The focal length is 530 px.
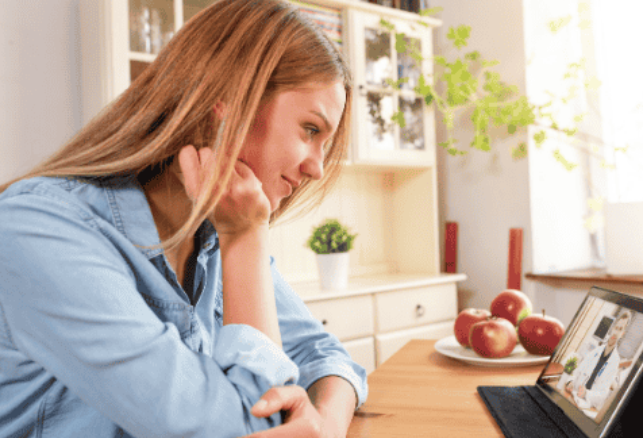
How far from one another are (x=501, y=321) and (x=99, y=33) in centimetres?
166

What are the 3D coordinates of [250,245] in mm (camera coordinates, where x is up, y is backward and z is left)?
(-40, -810, 106)

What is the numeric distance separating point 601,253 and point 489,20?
126 centimetres

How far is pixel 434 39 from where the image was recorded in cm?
284

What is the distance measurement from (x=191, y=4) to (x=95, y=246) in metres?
1.65

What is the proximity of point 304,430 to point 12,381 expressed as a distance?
17.1 inches

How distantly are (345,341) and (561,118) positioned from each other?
1.46 metres

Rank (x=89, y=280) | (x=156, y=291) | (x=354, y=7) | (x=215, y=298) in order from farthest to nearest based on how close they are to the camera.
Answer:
(x=354, y=7), (x=215, y=298), (x=156, y=291), (x=89, y=280)

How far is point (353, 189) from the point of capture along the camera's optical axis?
2.77 m

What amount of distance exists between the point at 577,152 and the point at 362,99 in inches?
42.7

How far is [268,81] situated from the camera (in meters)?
0.82

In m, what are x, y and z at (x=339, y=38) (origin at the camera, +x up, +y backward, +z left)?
(0.80, -2.41, -0.08)

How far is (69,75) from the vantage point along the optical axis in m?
2.15

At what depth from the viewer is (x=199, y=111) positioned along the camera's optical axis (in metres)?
0.77

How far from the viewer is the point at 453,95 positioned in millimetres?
2440

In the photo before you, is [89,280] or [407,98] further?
[407,98]

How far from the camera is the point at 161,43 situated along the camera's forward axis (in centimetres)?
201

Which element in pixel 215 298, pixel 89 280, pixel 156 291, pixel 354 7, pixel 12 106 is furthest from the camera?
pixel 354 7

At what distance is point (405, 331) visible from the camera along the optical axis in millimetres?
2338

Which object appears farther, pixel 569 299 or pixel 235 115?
pixel 569 299

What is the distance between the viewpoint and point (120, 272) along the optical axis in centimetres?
64

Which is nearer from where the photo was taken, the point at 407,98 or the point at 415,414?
the point at 415,414

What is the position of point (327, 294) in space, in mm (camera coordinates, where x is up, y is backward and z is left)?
(-299, -2110, -25)
